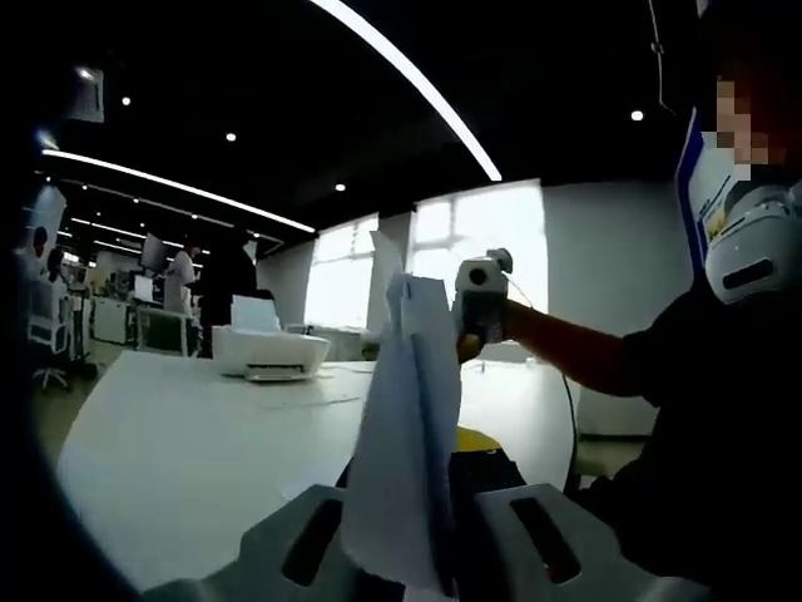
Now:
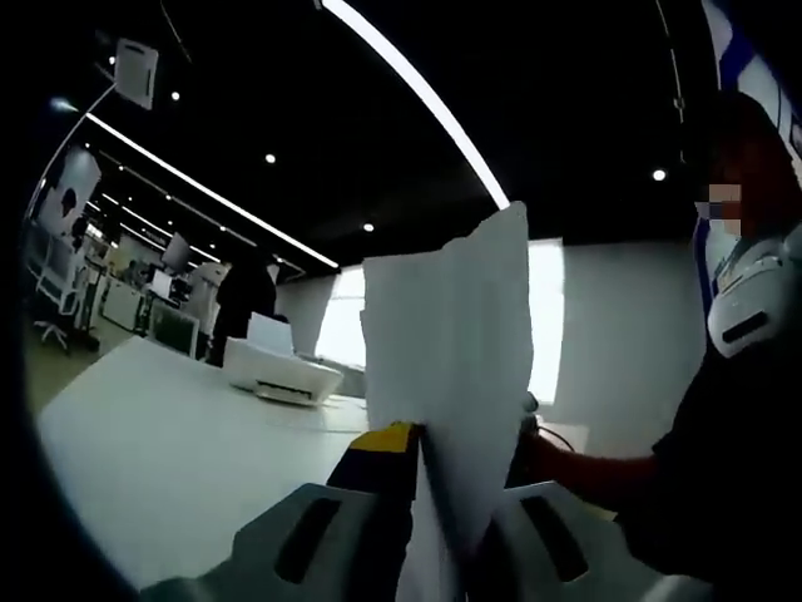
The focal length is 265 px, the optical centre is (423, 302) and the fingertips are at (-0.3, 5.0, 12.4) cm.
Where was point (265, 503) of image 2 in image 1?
[270, 495]
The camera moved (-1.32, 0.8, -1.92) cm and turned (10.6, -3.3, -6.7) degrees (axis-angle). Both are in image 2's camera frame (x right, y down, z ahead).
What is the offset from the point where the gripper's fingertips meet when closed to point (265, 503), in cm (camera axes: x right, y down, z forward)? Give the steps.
Match in image 1: (270, 495)
Lens distortion: too large to triangulate
Estimated depth ≈ 19.0 cm
Right of the camera ≈ -17.7 cm
Down from the camera ≈ 22.5 cm
From the fingertips = (right, down, depth) - fingertips = (-17.7, 22.5, 19.0) - (-0.3, 5.0, 12.4) = (-17.4, 17.5, 6.6) cm
If I closed now, would that point be between the fingertips? no
